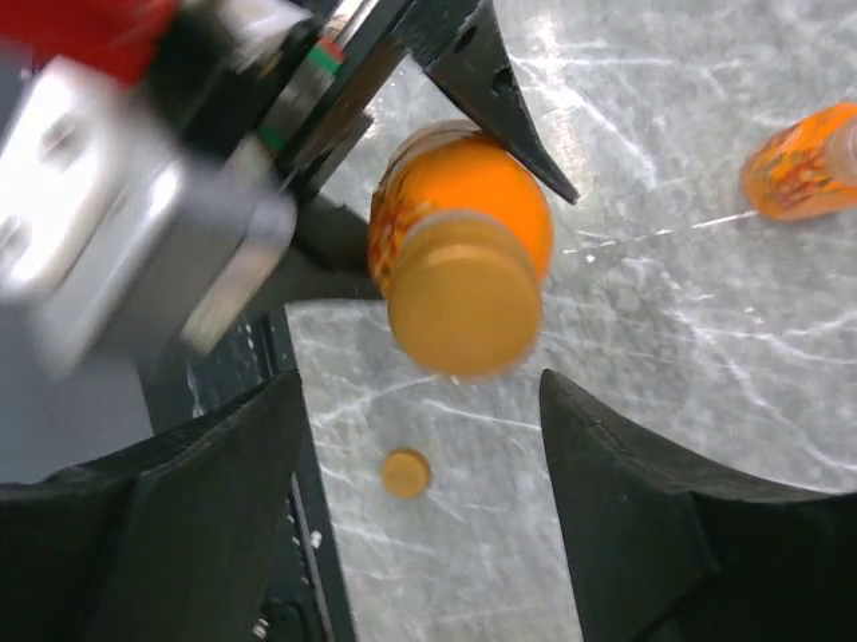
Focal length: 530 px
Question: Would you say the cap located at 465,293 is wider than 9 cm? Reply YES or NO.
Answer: NO

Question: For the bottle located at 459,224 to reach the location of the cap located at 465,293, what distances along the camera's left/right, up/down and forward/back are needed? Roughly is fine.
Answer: Right by 0 cm, down by 2 cm and back by 1 cm

